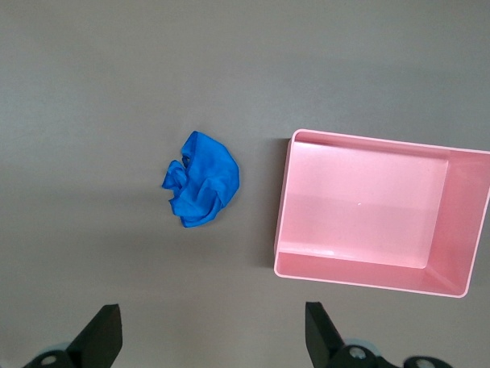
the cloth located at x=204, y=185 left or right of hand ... left
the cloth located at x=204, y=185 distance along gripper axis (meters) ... 0.416
